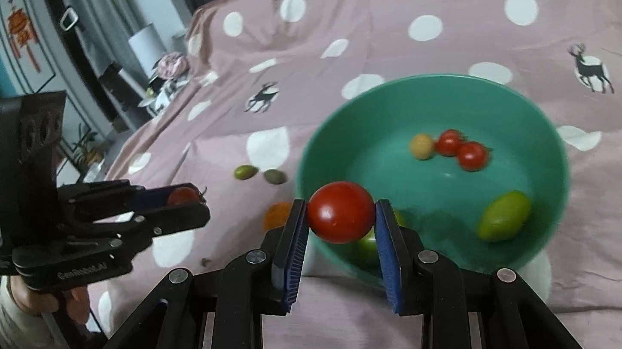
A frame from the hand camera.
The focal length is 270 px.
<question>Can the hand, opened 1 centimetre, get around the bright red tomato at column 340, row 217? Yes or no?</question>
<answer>No.</answer>
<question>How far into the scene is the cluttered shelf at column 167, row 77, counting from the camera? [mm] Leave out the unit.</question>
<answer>755</answer>
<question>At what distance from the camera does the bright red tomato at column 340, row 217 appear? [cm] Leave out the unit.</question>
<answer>10.7</answer>
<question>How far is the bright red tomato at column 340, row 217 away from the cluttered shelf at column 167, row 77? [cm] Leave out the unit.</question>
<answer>91.8</answer>
